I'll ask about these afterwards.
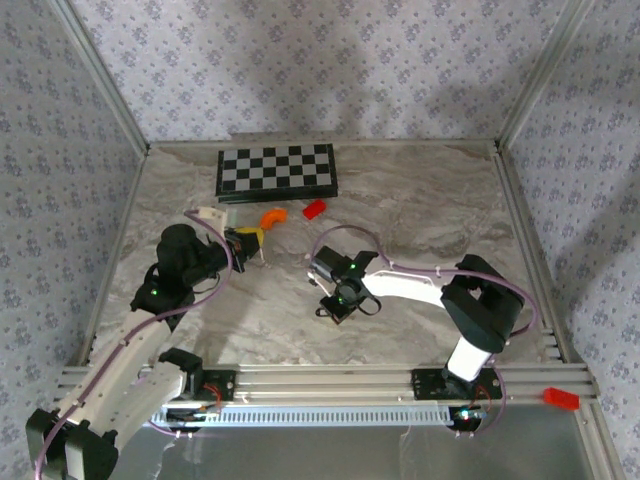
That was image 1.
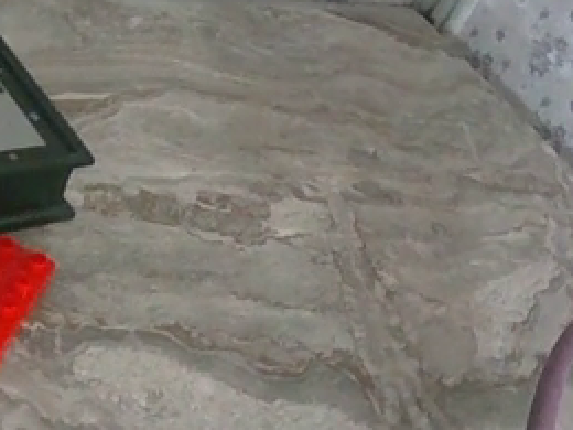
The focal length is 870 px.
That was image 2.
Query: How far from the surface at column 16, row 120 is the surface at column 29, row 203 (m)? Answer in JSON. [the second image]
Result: {"result_m": 0.042}
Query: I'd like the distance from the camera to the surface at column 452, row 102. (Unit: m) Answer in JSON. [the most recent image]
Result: {"result_m": 0.782}
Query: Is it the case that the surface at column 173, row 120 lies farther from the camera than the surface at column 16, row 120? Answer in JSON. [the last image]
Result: {"result": true}
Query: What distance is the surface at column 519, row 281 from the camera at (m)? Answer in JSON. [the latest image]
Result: {"result_m": 0.614}
